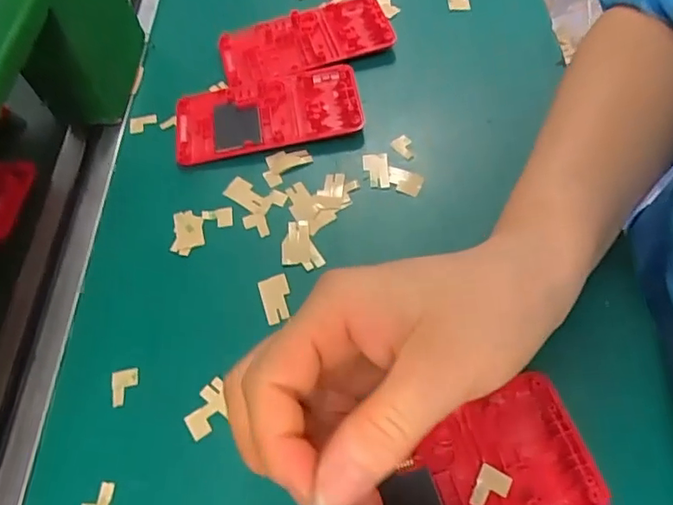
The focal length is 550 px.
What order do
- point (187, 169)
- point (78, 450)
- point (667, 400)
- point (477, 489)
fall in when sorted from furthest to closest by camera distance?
1. point (187, 169)
2. point (667, 400)
3. point (78, 450)
4. point (477, 489)

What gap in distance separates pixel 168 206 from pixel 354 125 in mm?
126

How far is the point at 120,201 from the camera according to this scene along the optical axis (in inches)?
13.01

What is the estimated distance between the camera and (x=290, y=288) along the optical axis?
0.302 metres

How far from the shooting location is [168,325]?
0.969 ft

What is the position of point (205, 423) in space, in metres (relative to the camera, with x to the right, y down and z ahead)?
(-0.063, 0.082, 0.266)

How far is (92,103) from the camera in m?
0.367

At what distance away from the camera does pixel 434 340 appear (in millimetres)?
169

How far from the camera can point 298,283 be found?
304 millimetres

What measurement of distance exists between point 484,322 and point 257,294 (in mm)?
156

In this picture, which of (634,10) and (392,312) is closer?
(392,312)

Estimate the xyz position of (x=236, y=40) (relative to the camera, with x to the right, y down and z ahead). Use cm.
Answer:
(-7.4, -15.7, 40.9)

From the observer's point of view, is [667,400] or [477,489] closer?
[477,489]

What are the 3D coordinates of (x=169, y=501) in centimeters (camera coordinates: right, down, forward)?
(-7.6, 11.3, 25.1)

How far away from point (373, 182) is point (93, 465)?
21.2cm

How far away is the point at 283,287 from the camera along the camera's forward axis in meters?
0.302

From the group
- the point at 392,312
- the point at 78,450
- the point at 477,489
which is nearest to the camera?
the point at 392,312

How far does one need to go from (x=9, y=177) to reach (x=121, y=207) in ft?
0.274

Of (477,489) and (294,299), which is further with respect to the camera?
(294,299)

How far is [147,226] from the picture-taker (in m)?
0.326

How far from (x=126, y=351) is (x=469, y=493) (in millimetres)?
182

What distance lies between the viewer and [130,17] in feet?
1.288
